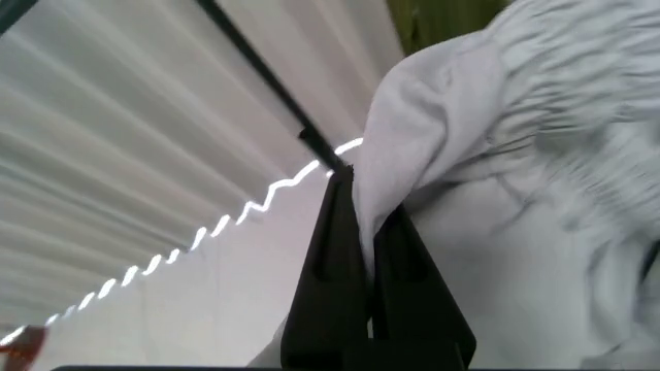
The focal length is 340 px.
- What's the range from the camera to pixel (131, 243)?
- approx. 1.71 m
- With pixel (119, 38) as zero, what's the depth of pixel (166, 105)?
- approx. 0.20 m
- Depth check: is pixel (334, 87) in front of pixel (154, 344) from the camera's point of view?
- yes
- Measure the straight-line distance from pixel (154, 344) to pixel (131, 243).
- approx. 0.51 m
